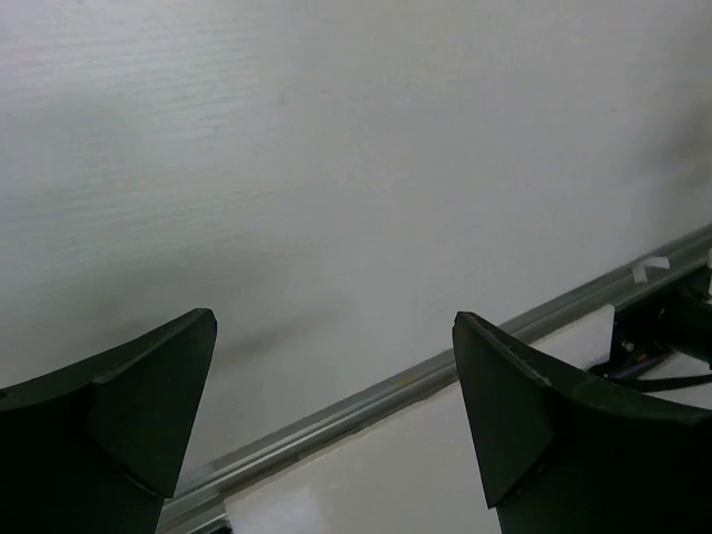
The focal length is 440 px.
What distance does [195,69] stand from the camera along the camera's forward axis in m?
0.210

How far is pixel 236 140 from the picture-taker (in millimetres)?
227

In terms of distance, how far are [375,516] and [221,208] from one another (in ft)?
0.911

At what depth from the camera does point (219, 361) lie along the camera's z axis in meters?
0.256

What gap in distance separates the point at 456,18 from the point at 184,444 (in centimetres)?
27.9

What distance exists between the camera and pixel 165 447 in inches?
4.38

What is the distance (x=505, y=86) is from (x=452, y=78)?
0.049 meters

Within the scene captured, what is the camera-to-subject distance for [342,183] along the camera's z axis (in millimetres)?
263

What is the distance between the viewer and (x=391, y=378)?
327mm

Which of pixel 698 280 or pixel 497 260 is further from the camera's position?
pixel 698 280

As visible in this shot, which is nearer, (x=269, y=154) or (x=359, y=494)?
(x=269, y=154)

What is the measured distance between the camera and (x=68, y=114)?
191 millimetres

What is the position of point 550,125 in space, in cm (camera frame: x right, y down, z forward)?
(15.7, -11.3, 33.5)

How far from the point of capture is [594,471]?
63 millimetres

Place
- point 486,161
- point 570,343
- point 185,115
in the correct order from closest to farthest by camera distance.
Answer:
point 185,115
point 486,161
point 570,343

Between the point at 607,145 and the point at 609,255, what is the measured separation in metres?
0.108

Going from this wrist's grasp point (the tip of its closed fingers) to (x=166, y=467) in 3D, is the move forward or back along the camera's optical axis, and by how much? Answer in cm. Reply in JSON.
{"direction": "back", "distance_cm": 3.8}

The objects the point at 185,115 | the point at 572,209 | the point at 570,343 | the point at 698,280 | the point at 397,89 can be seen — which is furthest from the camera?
the point at 698,280

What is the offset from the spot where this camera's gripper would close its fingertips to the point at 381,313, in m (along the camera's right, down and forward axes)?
(0.029, 0.012, 0.155)

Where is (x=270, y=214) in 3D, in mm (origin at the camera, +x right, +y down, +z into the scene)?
(-43, -32, 247)

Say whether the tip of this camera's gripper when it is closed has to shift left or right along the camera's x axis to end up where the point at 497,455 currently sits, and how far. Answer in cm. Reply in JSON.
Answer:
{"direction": "right", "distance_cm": 4.2}

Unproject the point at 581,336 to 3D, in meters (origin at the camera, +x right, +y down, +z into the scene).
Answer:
(0.232, 0.065, 0.430)

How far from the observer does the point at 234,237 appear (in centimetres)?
24.0

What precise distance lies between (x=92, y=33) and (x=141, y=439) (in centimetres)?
17.9

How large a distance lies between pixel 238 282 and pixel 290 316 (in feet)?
0.135

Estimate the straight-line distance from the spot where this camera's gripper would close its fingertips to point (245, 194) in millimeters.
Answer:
117
